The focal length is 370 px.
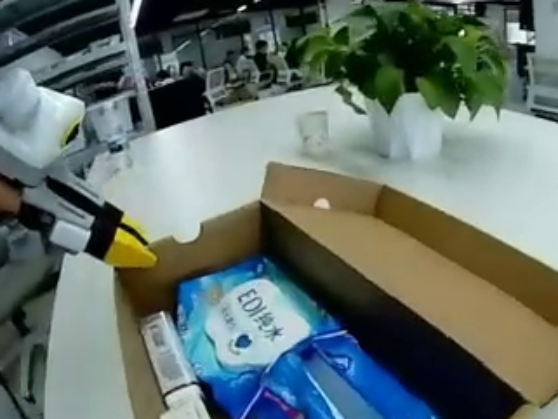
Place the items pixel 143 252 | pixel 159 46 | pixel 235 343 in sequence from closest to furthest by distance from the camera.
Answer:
pixel 235 343
pixel 143 252
pixel 159 46

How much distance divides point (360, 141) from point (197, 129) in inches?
29.10

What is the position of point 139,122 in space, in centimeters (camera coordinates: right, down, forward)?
(-91.5, -58.2, 224.8)

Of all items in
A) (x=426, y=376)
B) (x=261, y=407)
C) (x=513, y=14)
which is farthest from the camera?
(x=513, y=14)

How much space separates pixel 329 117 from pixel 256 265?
32.33 inches

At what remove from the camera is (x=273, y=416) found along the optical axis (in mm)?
193

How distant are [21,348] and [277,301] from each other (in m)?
1.704

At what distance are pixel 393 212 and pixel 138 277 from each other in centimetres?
27.7

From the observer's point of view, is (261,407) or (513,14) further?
(513,14)

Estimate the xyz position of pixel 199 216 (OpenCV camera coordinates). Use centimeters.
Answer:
(-12.9, 1.0, 58.3)

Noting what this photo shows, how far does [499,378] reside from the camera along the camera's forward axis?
0.129 meters

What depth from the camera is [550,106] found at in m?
2.389

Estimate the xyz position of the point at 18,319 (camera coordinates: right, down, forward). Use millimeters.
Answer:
(-1220, 445, 1326)

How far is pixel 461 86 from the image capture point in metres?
0.535

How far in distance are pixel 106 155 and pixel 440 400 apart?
1471mm

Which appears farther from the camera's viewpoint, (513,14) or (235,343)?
(513,14)

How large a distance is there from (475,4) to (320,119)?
6169 millimetres

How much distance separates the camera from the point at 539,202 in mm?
429

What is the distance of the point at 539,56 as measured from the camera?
7.697 feet

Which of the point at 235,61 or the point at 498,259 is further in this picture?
the point at 235,61

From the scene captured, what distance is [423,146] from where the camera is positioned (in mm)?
636

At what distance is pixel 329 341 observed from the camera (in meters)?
0.225

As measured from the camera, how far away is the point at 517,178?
1.677 ft
